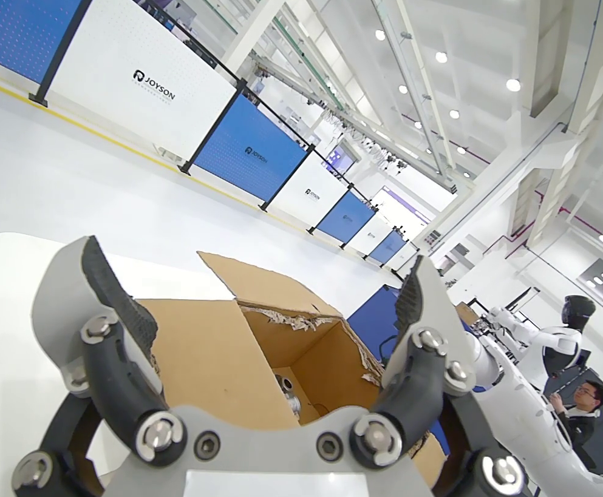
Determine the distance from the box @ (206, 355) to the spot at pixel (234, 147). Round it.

3.3 metres

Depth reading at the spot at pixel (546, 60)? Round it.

5.5 metres

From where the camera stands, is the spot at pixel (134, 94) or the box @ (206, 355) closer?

the box @ (206, 355)

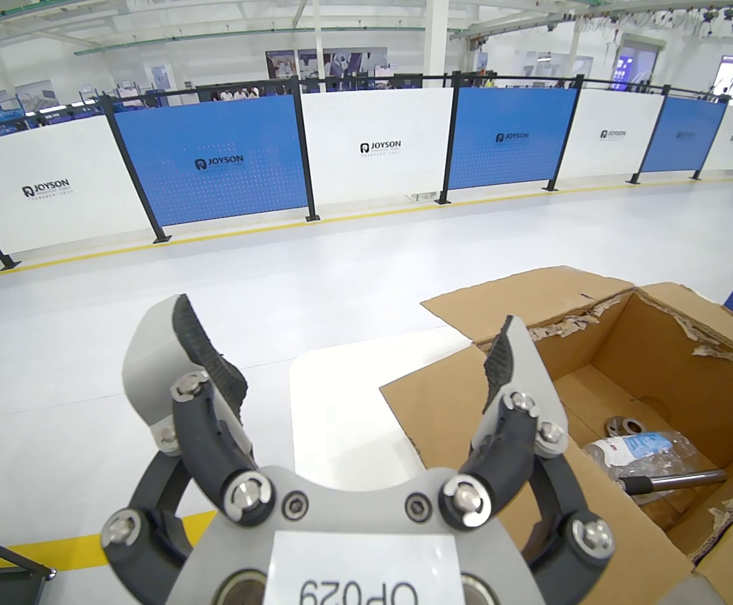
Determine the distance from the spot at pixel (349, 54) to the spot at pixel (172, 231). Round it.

7.5 metres

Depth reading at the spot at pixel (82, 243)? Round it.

2.4 metres

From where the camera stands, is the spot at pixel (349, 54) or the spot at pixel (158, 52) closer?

the spot at pixel (158, 52)

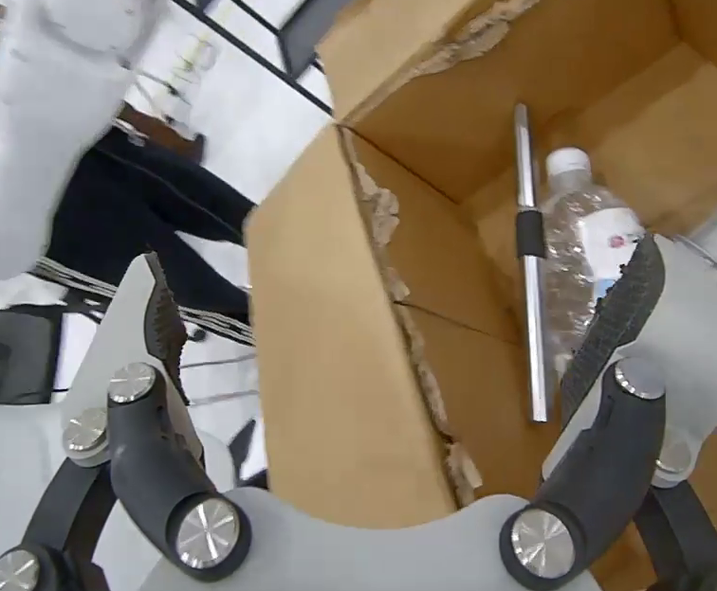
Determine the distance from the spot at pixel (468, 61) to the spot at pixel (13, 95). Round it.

0.4 metres

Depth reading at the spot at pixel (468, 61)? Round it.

0.3 metres

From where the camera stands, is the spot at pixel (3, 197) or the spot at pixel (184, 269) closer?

the spot at pixel (3, 197)

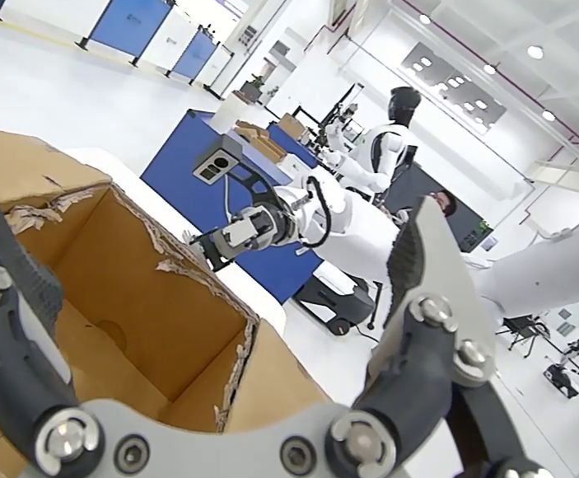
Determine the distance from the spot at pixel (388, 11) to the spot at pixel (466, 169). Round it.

3.4 metres

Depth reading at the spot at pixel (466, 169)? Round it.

7.7 metres

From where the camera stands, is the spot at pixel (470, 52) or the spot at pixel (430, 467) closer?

the spot at pixel (430, 467)

